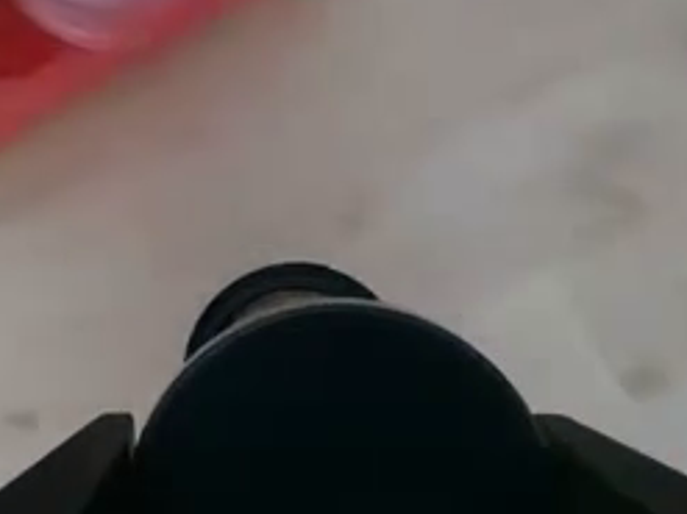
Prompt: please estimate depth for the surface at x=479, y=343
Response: 10.5 inches

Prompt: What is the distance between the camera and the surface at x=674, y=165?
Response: 10.8 inches

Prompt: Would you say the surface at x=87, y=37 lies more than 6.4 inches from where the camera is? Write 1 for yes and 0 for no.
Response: 1

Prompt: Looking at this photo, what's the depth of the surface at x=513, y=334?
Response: 10.5 inches

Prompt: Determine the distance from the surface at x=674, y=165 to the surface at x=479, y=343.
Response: 3.0 inches

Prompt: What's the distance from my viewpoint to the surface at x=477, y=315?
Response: 10.5 inches

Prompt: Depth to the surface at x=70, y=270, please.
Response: 10.0 inches

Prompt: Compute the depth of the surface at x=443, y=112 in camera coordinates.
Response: 10.5 inches

